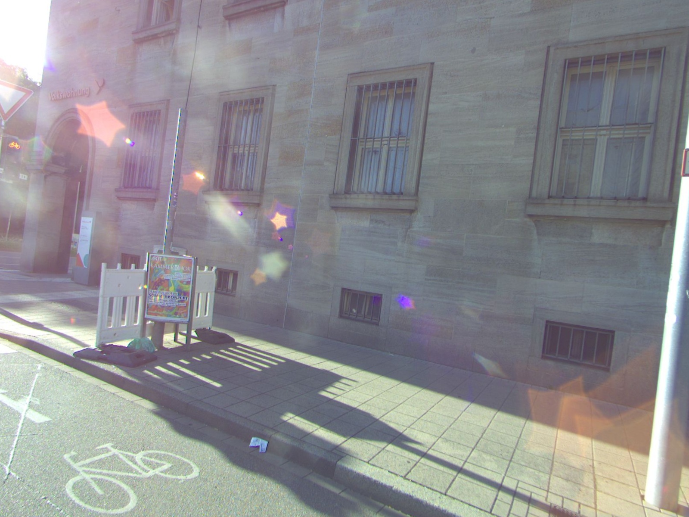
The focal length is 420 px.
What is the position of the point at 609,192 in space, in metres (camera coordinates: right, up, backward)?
(3.74, 0.90, -6.25)

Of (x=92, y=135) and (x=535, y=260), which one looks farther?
(x=92, y=135)

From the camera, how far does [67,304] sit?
8.60m

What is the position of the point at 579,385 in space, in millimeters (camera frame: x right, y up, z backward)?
(3185, -1666, -5902)

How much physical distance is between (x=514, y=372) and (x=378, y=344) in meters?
2.15

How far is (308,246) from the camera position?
819cm

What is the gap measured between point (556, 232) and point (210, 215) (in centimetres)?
689

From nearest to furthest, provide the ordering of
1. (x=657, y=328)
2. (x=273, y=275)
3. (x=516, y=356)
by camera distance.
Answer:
(x=657, y=328) → (x=516, y=356) → (x=273, y=275)

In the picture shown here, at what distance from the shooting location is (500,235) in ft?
21.5

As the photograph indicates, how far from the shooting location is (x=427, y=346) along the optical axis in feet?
22.7

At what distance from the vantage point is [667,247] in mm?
5623

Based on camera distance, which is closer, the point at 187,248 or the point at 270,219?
the point at 270,219

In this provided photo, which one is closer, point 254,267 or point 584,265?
point 584,265

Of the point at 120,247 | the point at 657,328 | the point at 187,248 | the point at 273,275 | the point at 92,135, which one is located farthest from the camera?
the point at 92,135

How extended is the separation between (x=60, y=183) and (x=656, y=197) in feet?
51.2

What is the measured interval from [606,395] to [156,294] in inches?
242

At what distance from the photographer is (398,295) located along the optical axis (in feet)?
23.9

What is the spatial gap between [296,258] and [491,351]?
3.88 m

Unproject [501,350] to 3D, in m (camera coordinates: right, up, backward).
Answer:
(2.32, -1.32, -6.41)

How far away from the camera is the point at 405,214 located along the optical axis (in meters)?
7.30

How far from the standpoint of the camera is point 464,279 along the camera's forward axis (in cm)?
675

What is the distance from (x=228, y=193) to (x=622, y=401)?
25.2ft

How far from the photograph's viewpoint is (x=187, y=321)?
5.71 metres
